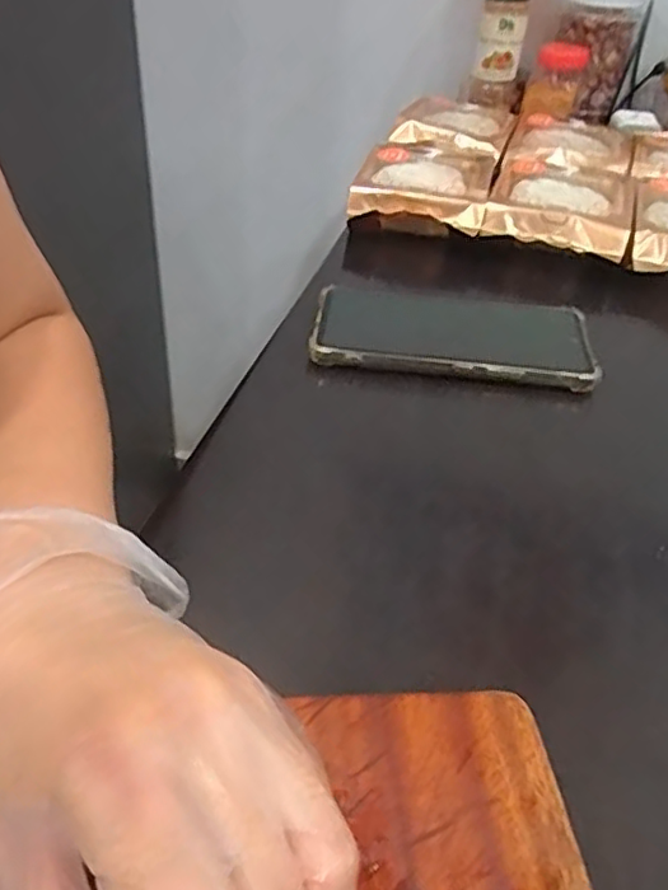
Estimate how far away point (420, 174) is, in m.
0.612
